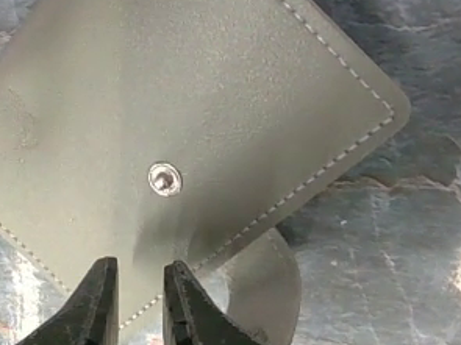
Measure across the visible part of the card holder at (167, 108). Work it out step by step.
Actual size ≈ 7.7 cm
Edges: (31, 13), (304, 202)
Size in the image = √((304 - 31)² + (202 - 13)²) = 332 px
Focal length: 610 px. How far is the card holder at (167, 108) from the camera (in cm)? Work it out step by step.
Depth = focal length · actual size / size in the image = 610 · 7.7 / 332 = 14.1 cm
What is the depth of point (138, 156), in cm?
14.5
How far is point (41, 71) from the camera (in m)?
0.147
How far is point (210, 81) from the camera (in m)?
0.130
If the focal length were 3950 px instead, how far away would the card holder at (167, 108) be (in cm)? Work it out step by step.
Depth = focal length · actual size / size in the image = 3950 · 7.7 / 332 = 91.6 cm
